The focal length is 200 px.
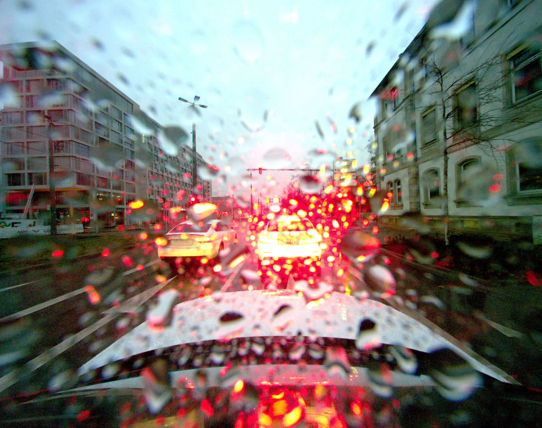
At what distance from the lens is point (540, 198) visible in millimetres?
7441

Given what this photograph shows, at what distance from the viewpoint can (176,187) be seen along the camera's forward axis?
7722 cm

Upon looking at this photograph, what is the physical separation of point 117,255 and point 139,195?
202ft

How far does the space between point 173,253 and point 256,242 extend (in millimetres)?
2479

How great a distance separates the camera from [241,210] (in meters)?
49.8

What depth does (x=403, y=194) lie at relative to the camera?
15323mm

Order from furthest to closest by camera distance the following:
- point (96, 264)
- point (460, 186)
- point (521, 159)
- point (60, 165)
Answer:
1. point (60, 165)
2. point (460, 186)
3. point (521, 159)
4. point (96, 264)

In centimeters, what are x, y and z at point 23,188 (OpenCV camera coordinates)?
(-5023, -487, 4058)

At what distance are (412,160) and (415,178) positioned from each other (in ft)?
4.23

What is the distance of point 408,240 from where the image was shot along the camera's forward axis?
6988mm

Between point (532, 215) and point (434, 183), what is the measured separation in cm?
536

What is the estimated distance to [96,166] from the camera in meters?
45.9

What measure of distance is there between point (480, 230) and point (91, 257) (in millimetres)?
16889

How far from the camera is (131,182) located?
56.5 meters

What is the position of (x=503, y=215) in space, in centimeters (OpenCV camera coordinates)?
(974, 10, 863)

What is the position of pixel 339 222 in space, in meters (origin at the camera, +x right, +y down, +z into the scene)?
(1.64, 0.25, 5.09)

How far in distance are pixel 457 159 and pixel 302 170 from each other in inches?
393

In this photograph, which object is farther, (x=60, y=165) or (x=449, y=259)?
(x=60, y=165)

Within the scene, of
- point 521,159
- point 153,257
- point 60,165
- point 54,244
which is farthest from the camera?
point 60,165

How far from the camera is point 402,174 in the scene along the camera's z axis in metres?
15.2

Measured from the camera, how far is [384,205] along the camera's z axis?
18041 mm

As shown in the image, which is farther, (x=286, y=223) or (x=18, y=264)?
(x=18, y=264)

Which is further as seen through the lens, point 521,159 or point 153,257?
point 521,159
